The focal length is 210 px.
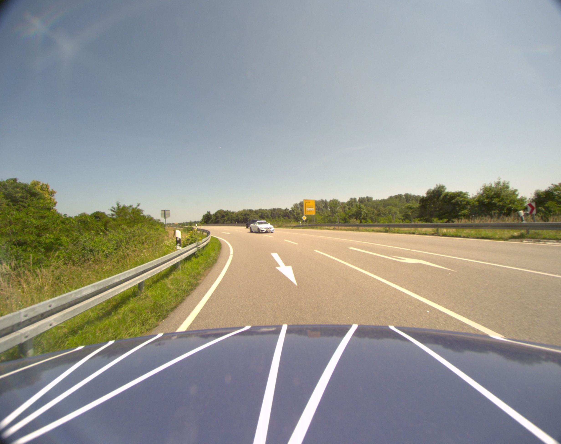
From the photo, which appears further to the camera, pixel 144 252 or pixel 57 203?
pixel 57 203

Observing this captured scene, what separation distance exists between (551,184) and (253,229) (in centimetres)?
3244

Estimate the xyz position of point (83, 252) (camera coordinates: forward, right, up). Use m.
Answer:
(7.69, -7.12, -1.11)

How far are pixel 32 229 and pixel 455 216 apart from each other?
36683mm

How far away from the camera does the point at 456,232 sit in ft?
43.1

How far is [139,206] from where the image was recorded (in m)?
37.6

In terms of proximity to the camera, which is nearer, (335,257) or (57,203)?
(335,257)

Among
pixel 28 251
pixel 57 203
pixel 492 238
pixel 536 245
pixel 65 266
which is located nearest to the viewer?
pixel 28 251

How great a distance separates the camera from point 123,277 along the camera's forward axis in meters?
6.25

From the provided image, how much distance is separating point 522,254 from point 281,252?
9007 mm

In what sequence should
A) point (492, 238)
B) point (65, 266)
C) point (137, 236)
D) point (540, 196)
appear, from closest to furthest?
1. point (65, 266)
2. point (492, 238)
3. point (137, 236)
4. point (540, 196)

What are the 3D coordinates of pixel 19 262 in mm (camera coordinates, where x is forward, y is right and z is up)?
(5492, -6670, -1023)

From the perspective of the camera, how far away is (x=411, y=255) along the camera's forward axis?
25.9 ft

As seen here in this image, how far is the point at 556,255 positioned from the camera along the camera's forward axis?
668cm

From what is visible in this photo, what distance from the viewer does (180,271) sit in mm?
6171

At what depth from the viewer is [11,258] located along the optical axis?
5299 mm

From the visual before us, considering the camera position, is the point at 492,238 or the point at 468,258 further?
the point at 492,238

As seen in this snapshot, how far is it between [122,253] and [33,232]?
258 centimetres

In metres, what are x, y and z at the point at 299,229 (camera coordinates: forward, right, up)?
(28.53, 2.64, -1.08)

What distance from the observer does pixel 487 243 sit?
955 centimetres

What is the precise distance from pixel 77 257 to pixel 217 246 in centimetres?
618

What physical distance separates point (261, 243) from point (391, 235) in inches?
382

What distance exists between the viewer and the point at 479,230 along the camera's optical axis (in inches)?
415
